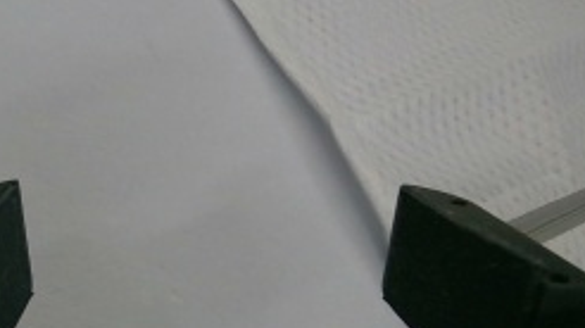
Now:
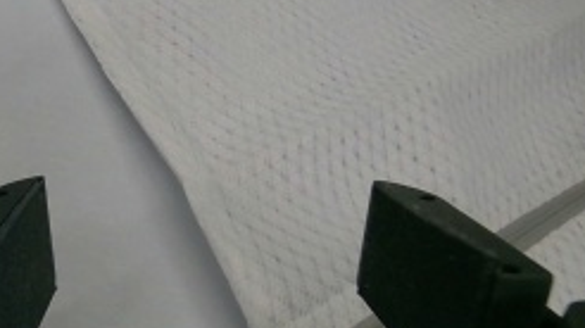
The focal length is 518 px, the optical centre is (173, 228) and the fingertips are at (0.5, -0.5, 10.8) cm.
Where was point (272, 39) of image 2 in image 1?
[389, 19]
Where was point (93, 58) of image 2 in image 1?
[248, 26]
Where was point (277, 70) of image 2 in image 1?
[395, 43]
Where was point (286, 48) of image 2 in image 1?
[401, 27]
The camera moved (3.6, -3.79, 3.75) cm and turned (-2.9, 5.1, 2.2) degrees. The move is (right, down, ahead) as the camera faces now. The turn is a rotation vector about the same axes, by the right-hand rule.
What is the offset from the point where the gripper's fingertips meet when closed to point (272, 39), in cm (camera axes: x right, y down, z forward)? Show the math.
In image 1: (389, 19)
Lens distortion: small
Corrected for the turn = (389, 19) rotated by (2.9, -5.1, -2.2) degrees = (332, -12)
Disparity in x = 332 - 272 = 60 px
Pixels from centre = 332 - 173 = 159 px
Depth = (focal length * move right - pixels from centre * move ahead) / disparity = (518 * 3.6 - 159 * 3.75) / 60 = (1864.8 - 596.25) / 60 = 1268.55 / 60 = 21.1 cm
Right of the camera = (x - centre x) * depth / focal length = (272 - 173) * 21.1 / 518 = 4.0 cm
Down from the camera = (y - centre y) * depth / focal length = (39 - 228) * 21.1 / 518 = -7.7 cm
Offset = (right, down, depth) - fingertips = (4.0, -7.7, 21.1) - (0.5, -0.5, 10.8) = (3.5, -7.2, 10.3) cm
Would the fingertips close on that exact spot? no
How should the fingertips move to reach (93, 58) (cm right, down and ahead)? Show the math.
In image 1: (248, 26)
Lens distortion: small
Corrected for the turn = (248, 26) rotated by (2.9, -5.1, -2.2) degrees = (194, -5)
Disparity in x = 194 - 93 = 101 px
Pixels from centre = 194 - 173 = 21 px
Depth = (focal length * move right - pixels from centre * move ahead) / disparity = (518 * 3.6 - 21 * 3.75) / 101 = (1864.8 - 78.75) / 101 = 1786.05 / 101 = 17.7 cm
Right of the camera = (x - centre x) * depth / focal length = (93 - 173) * 17.7 / 518 = -2.7 cm
Down from the camera = (y - centre y) * depth / focal length = (58 - 228) * 17.7 / 518 = -5.8 cm
Offset = (right, down, depth) - fingertips = (-2.7, -5.8, 17.7) - (0.5, -0.5, 10.8) = (-3.2, -5.3, 6.9) cm
Would the fingertips close on that exact spot? no
